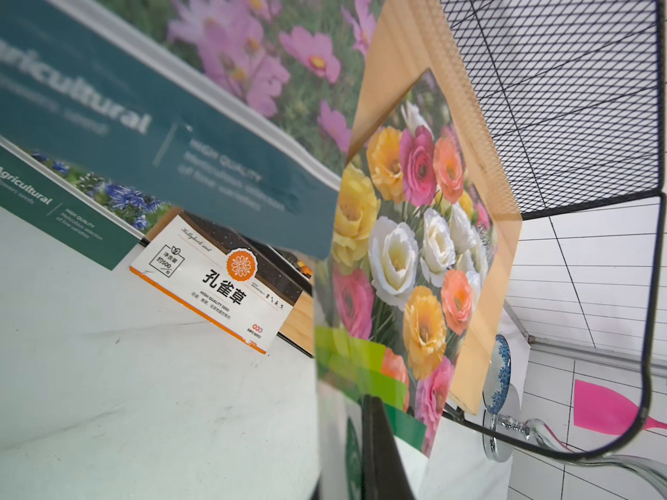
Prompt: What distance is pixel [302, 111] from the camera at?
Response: Estimated at 3.2 inches.

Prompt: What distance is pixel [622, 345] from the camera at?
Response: Estimated at 22.3 inches.

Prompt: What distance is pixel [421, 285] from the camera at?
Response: Estimated at 5.0 inches.

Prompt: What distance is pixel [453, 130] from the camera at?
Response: Estimated at 5.8 inches.

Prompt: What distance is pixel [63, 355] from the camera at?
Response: Estimated at 7.0 inches.

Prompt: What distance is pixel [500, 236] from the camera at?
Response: Estimated at 7.5 inches.

